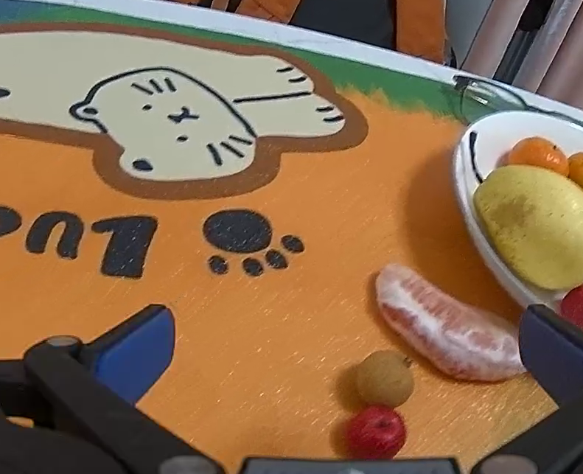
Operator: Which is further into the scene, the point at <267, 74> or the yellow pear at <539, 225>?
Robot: the point at <267, 74>
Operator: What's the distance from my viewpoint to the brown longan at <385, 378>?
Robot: 228 millimetres
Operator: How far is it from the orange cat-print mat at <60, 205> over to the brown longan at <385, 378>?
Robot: 189 millimetres
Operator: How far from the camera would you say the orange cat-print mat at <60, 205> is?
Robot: 278 millimetres
